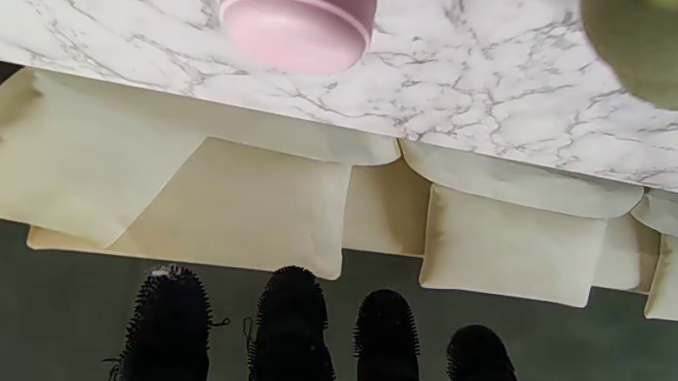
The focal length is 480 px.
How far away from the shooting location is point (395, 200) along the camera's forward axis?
0.65 m

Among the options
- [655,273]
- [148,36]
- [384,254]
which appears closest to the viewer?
[148,36]

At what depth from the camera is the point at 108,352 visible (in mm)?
513

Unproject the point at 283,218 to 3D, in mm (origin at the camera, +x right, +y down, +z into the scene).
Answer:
(-65, 34, 587)

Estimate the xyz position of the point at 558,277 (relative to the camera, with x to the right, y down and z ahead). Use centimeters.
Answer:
(34.9, 13.8, 72.1)

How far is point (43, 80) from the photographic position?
0.50 meters

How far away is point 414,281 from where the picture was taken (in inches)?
25.50

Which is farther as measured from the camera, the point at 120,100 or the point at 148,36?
the point at 120,100

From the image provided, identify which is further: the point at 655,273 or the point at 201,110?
the point at 655,273

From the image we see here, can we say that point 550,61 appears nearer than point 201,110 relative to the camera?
Yes

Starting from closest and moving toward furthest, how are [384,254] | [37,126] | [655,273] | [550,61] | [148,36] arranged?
[550,61] < [148,36] < [37,126] < [384,254] < [655,273]

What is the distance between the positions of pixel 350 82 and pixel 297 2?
7.40 inches

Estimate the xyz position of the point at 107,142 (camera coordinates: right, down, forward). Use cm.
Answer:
(-23.6, -5.0, 51.9)

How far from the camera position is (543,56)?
26.7 cm

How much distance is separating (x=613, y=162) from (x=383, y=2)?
368mm

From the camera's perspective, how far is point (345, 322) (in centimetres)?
60.3

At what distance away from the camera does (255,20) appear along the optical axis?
0.604 feet

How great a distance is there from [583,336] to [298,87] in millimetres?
636

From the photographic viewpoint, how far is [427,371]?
63.8 centimetres

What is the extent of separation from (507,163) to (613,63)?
54.8cm

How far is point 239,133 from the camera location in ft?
1.86

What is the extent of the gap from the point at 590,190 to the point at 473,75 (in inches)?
20.04

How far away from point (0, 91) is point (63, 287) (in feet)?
0.65
